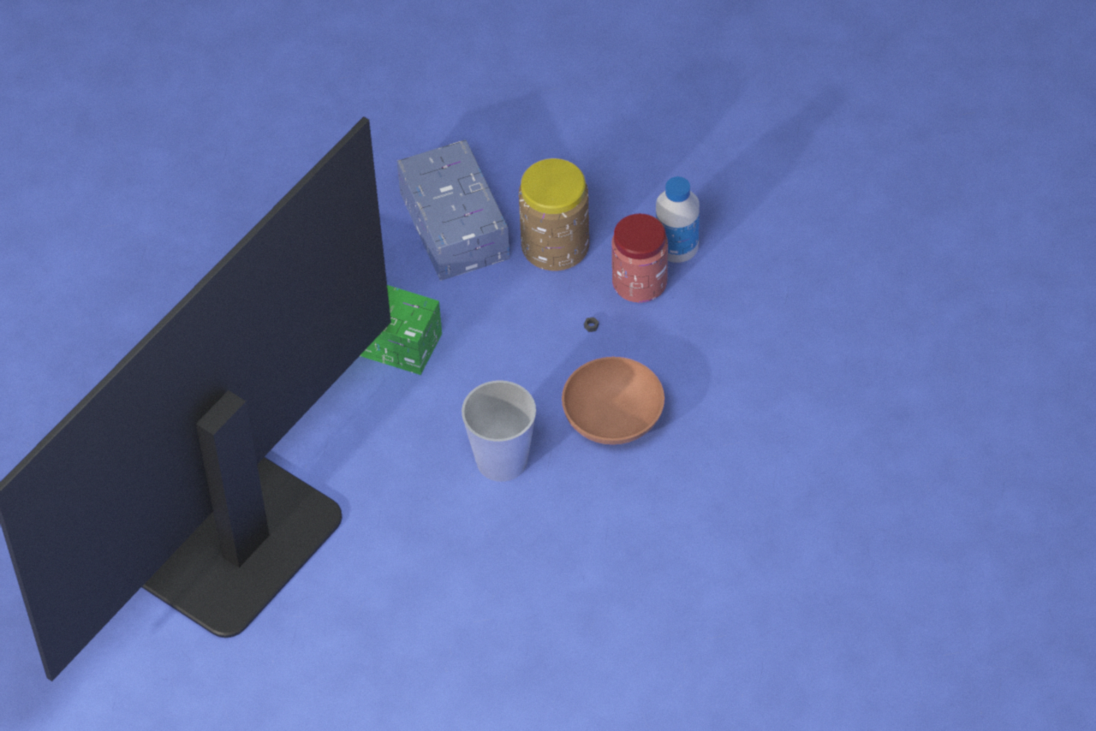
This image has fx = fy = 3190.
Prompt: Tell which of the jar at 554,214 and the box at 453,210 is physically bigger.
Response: The box.

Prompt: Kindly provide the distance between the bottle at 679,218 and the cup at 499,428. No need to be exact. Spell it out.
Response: One foot.

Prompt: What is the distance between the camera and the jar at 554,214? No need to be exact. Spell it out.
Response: Thirteen feet.

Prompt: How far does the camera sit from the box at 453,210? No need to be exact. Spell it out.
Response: Thirteen feet.

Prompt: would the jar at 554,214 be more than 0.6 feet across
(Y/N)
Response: N.

